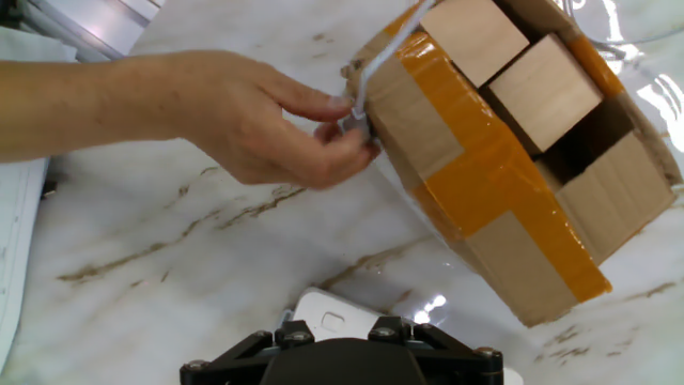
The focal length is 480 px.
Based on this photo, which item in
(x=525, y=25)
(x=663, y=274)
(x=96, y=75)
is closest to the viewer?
(x=96, y=75)

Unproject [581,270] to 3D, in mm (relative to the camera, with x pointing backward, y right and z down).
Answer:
(-299, 145, 44)

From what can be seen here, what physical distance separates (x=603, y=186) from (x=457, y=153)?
9.6 centimetres

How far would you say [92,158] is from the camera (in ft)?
1.40

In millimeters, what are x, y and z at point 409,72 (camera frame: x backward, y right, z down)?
(-307, 40, -81)

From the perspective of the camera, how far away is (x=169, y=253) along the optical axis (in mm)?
430

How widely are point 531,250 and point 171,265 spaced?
300mm

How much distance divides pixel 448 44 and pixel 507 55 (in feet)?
0.14

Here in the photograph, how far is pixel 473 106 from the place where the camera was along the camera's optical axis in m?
0.30

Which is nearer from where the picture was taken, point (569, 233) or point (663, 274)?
point (569, 233)

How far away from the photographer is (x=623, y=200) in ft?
1.03

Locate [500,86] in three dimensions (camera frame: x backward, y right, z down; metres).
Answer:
(-0.330, 0.105, -0.077)

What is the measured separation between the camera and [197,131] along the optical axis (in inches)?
10.67

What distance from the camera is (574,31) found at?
0.33 m

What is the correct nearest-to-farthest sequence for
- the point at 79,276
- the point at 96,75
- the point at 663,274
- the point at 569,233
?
1. the point at 96,75
2. the point at 569,233
3. the point at 79,276
4. the point at 663,274

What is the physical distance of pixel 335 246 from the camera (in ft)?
1.45

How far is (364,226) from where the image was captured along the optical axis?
17.46 inches

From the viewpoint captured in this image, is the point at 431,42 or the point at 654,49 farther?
the point at 654,49

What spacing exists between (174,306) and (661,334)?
456 mm

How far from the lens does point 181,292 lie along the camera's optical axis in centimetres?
43.0

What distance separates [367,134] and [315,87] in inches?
5.79

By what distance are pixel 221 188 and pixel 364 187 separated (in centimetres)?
12.9

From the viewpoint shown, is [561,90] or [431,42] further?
[561,90]
